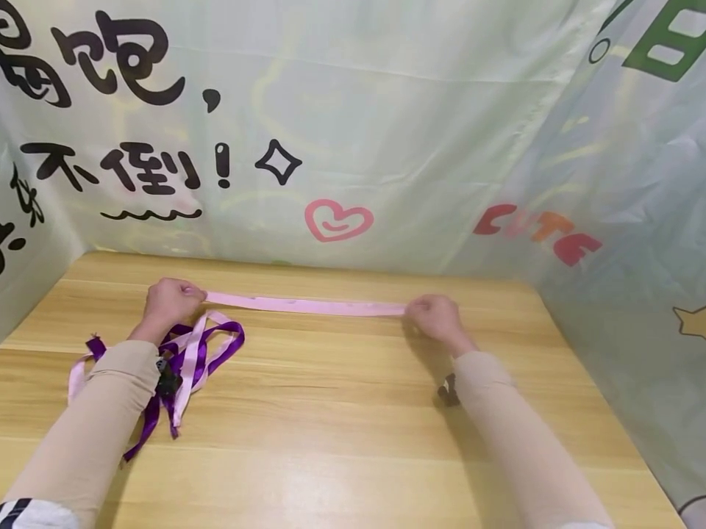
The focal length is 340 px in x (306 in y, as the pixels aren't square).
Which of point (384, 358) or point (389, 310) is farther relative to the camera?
point (389, 310)

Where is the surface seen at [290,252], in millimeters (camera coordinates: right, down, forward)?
(-131, -27, 714)

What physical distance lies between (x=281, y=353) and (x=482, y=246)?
0.458m

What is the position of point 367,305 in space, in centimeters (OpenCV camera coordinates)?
(2.9, 9.2, 70.4)

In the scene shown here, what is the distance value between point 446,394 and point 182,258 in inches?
23.54

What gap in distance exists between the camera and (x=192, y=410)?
48.5 centimetres

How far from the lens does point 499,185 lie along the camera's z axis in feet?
1.962

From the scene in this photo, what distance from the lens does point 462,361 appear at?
0.484 meters

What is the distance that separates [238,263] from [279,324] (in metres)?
0.218

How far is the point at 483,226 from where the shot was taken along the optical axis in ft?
2.224

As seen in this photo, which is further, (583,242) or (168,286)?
(583,242)

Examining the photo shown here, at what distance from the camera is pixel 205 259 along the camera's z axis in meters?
0.739

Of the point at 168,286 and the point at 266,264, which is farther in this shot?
the point at 266,264

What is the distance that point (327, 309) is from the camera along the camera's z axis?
66.9 cm

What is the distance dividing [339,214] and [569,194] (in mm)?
390

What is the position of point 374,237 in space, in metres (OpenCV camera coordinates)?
(0.041, -0.058, 0.673)

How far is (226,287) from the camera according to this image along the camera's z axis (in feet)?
2.343

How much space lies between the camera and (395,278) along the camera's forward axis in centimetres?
79.8

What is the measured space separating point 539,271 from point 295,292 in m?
0.523

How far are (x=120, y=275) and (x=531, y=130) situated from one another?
786 millimetres

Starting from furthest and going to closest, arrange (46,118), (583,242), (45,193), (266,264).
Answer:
(266,264)
(583,242)
(45,193)
(46,118)

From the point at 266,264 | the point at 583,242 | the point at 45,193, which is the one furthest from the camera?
the point at 266,264

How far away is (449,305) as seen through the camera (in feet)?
1.919
